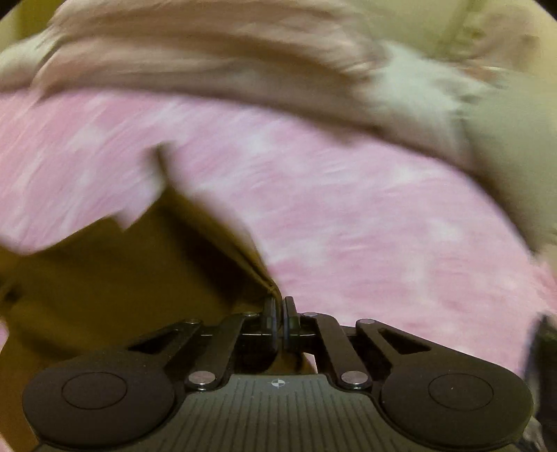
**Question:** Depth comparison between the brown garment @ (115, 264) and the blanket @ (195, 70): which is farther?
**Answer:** blanket

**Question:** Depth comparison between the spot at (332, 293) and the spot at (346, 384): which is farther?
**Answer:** spot at (332, 293)

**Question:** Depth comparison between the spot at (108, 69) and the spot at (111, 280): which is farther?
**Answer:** spot at (108, 69)

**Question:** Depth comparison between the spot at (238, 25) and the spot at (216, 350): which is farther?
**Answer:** spot at (238, 25)

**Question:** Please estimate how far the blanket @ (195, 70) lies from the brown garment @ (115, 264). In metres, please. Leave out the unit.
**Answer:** 0.402

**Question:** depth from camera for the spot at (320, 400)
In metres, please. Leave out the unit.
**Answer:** 0.049

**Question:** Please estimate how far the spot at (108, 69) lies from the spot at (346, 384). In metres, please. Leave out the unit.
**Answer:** 0.664

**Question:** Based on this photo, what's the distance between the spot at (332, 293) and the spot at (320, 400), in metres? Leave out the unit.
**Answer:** 0.242

